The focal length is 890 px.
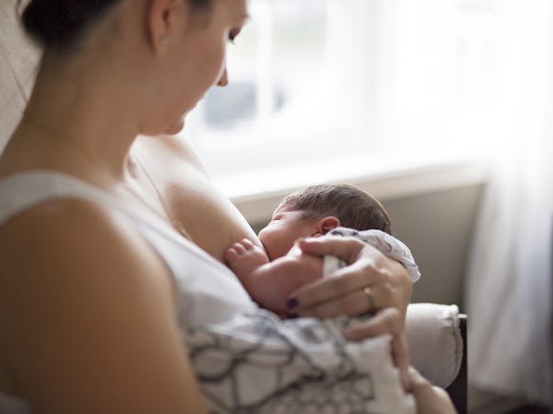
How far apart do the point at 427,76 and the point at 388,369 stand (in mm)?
1853

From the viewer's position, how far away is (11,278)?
2.80ft

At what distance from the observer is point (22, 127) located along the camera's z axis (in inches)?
38.9

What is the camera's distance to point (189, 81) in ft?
3.40

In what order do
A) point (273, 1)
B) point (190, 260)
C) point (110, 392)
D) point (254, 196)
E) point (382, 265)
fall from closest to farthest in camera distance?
point (110, 392), point (190, 260), point (382, 265), point (254, 196), point (273, 1)

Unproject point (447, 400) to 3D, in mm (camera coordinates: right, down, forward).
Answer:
(225, 255, 1173)

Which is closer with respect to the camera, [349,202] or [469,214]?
[349,202]

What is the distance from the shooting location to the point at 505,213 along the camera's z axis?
2.65m

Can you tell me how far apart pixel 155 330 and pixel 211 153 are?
1707 mm

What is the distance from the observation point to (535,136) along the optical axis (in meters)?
2.56

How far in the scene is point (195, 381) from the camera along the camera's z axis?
0.91 meters

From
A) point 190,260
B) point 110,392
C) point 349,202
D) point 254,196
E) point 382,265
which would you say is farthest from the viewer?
point 254,196

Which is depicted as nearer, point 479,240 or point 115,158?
point 115,158

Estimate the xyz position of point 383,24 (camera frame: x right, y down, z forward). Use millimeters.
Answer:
(332, -567, 2769)

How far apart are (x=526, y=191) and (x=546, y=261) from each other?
0.73ft

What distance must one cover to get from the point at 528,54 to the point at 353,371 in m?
1.78

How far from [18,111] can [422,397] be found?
2.18 ft

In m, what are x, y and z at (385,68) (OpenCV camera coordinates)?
(0.34, -0.44, 2.80)

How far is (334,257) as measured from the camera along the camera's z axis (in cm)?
120

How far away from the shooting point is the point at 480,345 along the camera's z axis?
2.69m

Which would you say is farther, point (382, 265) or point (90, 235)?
point (382, 265)

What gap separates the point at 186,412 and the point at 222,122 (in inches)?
70.6

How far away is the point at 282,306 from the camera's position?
121cm
